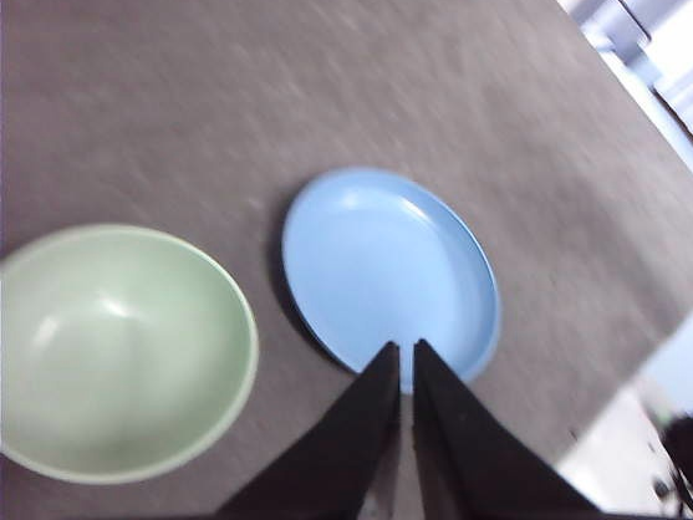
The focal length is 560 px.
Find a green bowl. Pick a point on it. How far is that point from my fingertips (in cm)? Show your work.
Where the fingertips would meet: pixel (412, 357), depth ≈ 12.3 cm
Green bowl: pixel (117, 351), depth ≈ 33.5 cm
Forward = object depth − fingertip depth = 33.5 − 12.3 = 21.2 cm
Right of the fingertips ≈ -17.2 cm
Down from the fingertips ≈ 4.7 cm
Total distance = √(forward² + right² + down²) = √(21.2² + (-17.2)² + 4.7²) = 27.7 cm
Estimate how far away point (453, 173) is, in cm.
62.0
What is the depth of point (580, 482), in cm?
47.7
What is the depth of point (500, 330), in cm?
52.7
